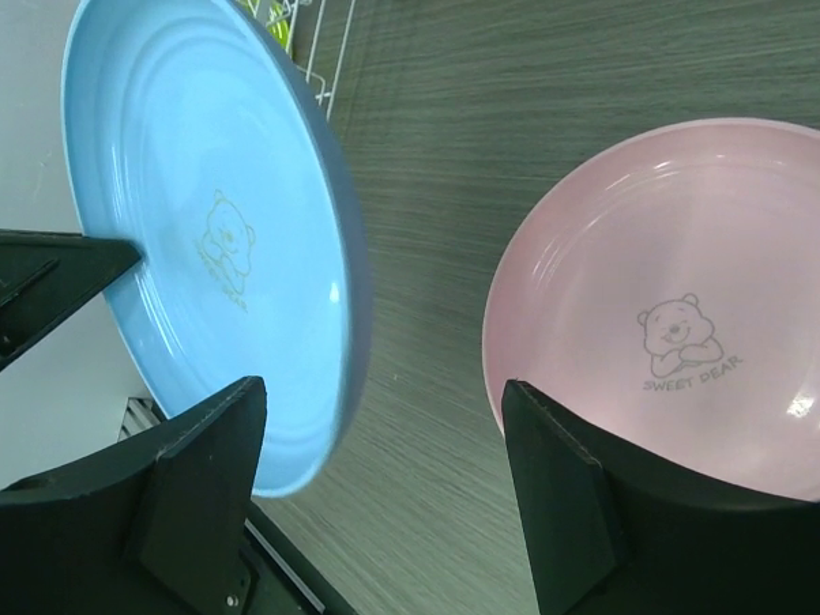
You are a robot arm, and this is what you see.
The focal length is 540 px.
(1) Suppose the picture is rotated 270 degrees counterclockwise. Is the light blue plate @ 203,153 then in the bottom or top half? Format: JSON
Solution: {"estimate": "top"}
(2) Would someone who claims the light blue plate @ 203,153 lies right of the image centre be mistaken? Format: JSON
Solution: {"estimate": "yes"}
(3) If something struck the pink plate @ 657,293 on its right as seen in the photo, would the pink plate @ 657,293 move toward the edge or the middle of the frame? Format: JSON
Solution: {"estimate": "the middle"}
